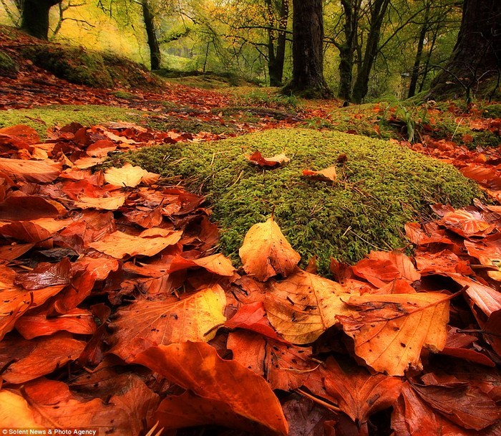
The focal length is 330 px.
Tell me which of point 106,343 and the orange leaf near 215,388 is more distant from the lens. point 106,343
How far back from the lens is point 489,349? approximately 19.6 cm
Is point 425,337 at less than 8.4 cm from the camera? no
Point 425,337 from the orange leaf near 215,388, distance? approximately 12.3 cm
